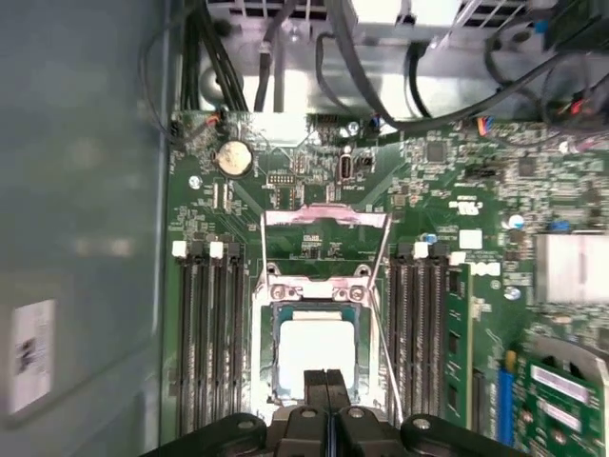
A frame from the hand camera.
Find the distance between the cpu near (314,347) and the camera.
approx. 21.6 centimetres
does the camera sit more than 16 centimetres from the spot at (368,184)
yes
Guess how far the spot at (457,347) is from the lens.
approx. 20.7 centimetres
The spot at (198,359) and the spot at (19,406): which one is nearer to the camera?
the spot at (19,406)
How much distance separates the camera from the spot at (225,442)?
approx. 9.4 centimetres
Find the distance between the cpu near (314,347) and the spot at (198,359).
approx. 6.8 centimetres
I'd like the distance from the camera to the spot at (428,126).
approx. 22.3 centimetres
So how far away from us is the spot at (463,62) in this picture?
approx. 24.9 centimetres
